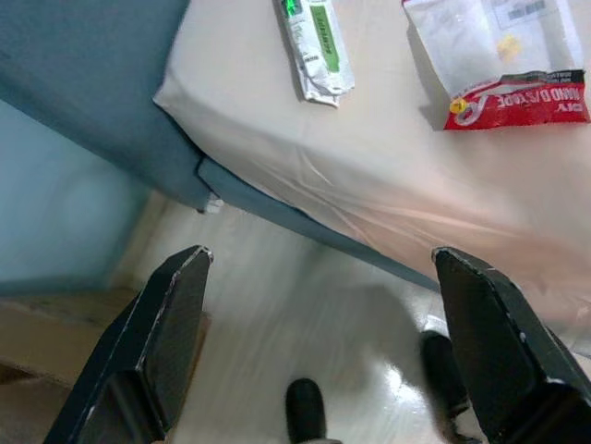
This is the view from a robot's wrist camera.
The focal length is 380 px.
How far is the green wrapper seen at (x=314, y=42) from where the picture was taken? 14.3 inches
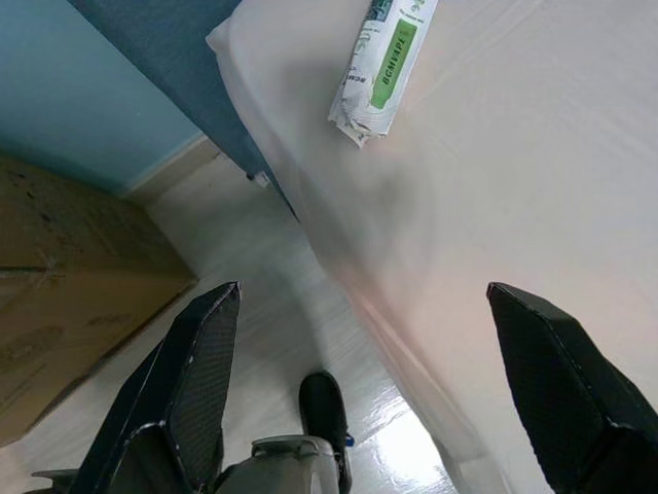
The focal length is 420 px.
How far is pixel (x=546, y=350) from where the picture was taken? 3.2 inches
